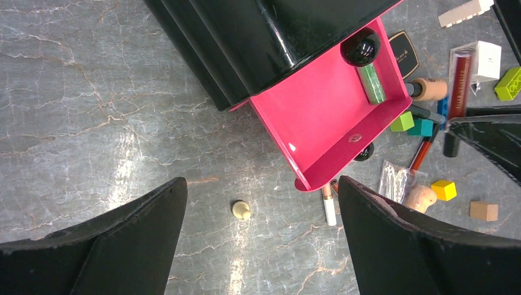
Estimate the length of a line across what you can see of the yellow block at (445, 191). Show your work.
True span ≈ 3.5 cm
Opposite edges: (439, 180), (450, 199)
Apparent span = √((450 − 439)² + (199 − 180)²) = 22 px
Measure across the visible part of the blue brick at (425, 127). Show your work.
True span ≈ 3.1 cm
Opposite edges: (413, 127), (433, 128)
Apparent span = √((433 − 413)² + (128 − 127)²) = 20 px
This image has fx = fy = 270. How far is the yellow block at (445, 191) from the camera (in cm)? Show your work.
Depth = focal length × true span / apparent span = 270 × 3.5 / 22 = 43.0 cm
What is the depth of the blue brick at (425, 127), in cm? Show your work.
Depth = focal length × true span / apparent span = 270 × 3.1 / 20 = 41.9 cm
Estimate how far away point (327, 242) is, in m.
0.387
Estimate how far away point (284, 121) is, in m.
0.281
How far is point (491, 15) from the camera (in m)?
0.503
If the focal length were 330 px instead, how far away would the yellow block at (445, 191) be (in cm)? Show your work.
Depth = focal length × true span / apparent span = 330 × 3.5 / 22 = 52.5 cm
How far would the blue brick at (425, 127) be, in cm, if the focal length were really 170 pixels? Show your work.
Depth = focal length × true span / apparent span = 170 × 3.1 / 20 = 26.4 cm
